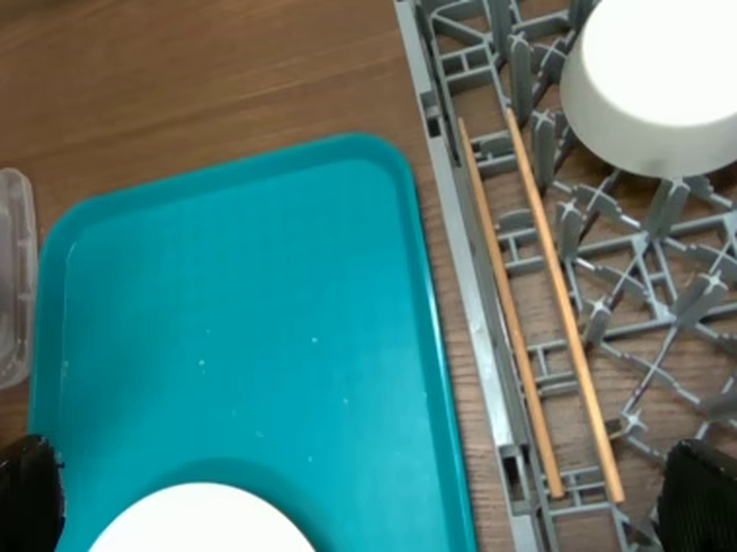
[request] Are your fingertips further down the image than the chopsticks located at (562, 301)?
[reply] yes
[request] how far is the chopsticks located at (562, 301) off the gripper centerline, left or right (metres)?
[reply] 0.116 to the right
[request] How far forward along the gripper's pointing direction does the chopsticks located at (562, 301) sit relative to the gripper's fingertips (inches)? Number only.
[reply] 9.8
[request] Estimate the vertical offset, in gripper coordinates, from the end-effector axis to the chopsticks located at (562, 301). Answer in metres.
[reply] 0.113 down
